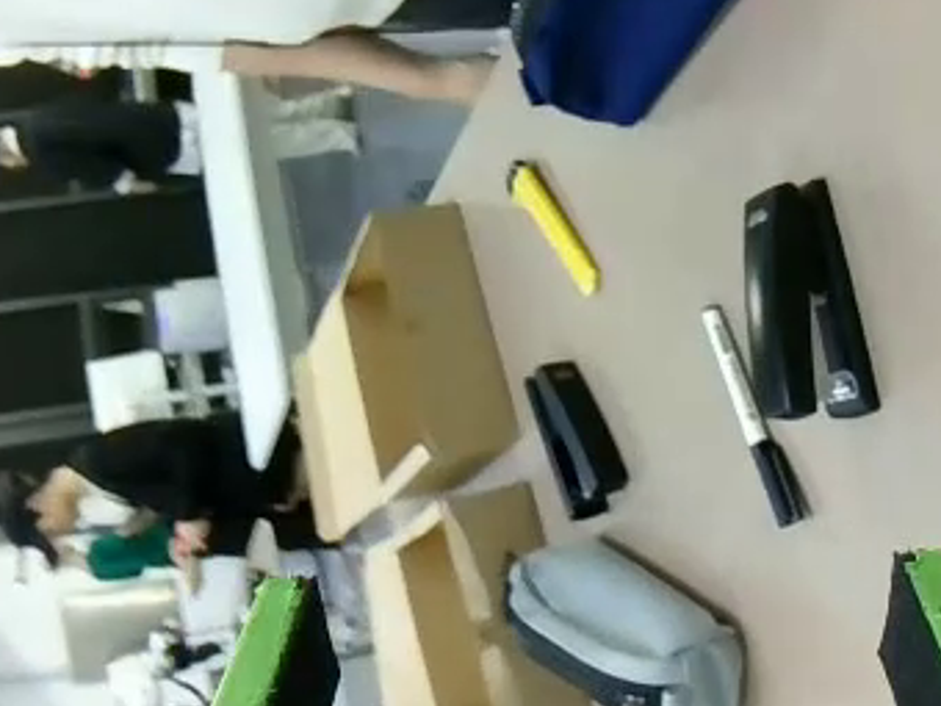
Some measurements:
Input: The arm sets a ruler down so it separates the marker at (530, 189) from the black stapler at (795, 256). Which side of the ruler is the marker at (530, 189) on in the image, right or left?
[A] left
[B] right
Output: A
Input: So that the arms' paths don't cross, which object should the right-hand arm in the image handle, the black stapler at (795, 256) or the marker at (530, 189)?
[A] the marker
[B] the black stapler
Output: B
